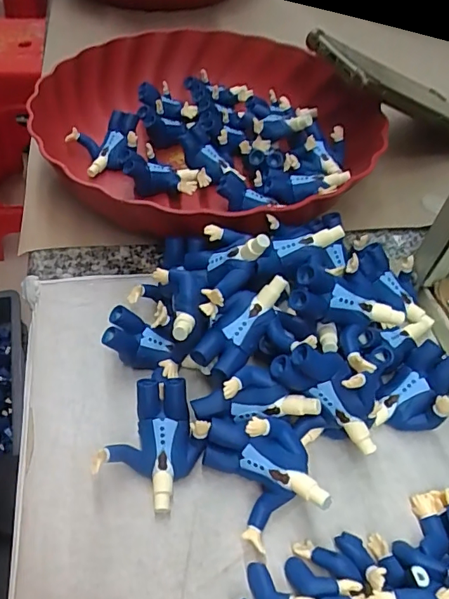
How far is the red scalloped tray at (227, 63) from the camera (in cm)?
35.5
